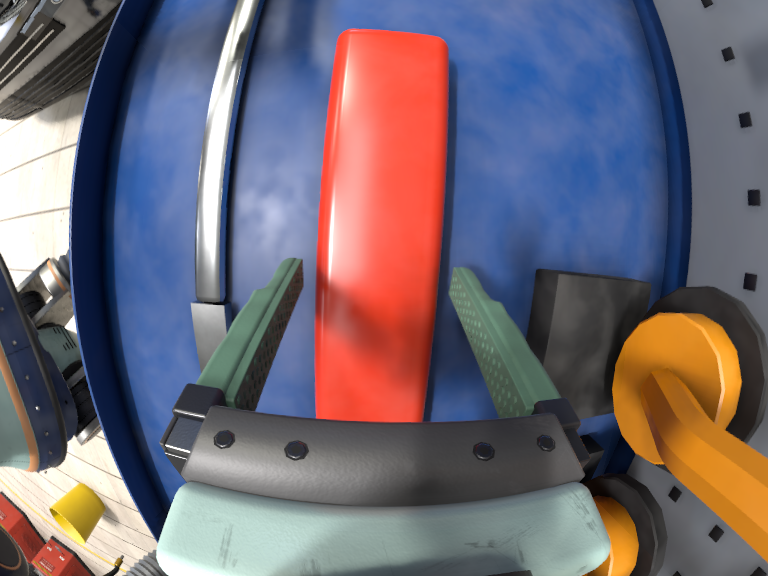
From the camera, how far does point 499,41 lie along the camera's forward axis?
17.0 cm

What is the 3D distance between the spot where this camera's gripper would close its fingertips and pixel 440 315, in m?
0.06

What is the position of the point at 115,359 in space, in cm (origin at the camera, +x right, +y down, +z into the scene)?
(-23.3, 6.2, 19.4)

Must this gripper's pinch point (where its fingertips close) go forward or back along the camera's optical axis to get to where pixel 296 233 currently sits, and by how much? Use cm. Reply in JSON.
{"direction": "forward", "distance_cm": 2.0}

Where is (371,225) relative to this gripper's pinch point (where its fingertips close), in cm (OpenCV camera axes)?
(-0.3, -2.6, -0.8)

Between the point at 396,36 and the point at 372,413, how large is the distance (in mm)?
228

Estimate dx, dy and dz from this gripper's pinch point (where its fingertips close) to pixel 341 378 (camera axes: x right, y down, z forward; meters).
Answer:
(-0.021, 0.059, 0.005)

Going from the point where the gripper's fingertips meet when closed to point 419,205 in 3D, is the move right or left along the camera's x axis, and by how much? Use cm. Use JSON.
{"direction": "right", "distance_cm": 2.2}

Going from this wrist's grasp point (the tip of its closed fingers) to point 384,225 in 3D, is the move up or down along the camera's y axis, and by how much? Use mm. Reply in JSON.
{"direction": "up", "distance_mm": 26}

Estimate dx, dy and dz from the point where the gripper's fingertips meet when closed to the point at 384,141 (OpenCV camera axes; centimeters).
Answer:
(0.4, -7.1, -1.5)

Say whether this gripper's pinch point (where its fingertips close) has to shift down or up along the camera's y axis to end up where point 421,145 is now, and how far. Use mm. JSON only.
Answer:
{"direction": "up", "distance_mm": 70}

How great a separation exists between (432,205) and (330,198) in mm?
54

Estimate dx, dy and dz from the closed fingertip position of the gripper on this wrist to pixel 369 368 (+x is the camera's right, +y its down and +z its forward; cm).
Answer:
(-0.5, 5.2, 0.5)

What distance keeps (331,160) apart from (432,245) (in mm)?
71

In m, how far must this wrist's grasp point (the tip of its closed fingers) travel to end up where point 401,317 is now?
0.03

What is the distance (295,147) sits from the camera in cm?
17.8

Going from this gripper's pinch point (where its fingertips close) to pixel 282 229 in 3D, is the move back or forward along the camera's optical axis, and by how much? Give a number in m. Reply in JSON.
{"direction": "forward", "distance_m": 0.019}

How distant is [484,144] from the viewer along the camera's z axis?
7.25 inches

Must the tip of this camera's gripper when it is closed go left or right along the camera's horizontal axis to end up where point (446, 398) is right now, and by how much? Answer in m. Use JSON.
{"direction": "right", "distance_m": 0.049}

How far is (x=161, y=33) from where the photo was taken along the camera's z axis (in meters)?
0.15
